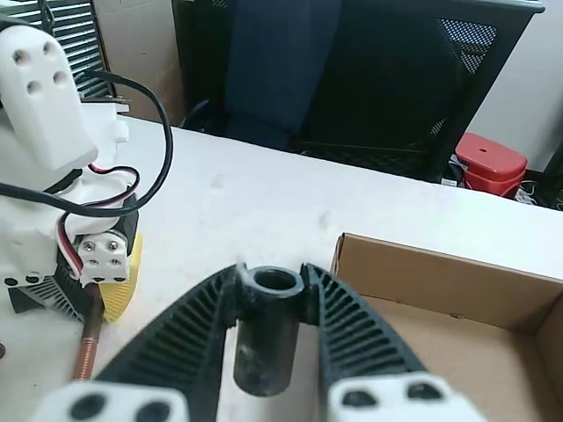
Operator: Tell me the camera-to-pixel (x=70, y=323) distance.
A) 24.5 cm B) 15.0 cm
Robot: A) 24.5 cm
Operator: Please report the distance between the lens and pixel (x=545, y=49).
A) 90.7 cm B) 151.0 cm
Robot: B) 151.0 cm
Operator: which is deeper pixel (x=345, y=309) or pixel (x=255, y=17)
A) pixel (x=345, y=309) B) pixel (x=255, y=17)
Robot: B) pixel (x=255, y=17)
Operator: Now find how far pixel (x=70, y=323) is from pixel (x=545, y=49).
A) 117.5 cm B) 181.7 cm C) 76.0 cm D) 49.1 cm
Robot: B) 181.7 cm
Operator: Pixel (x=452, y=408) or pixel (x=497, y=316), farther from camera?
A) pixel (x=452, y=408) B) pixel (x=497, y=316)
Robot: B) pixel (x=497, y=316)
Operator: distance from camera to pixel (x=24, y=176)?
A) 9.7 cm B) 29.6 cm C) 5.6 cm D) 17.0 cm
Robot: D) 17.0 cm
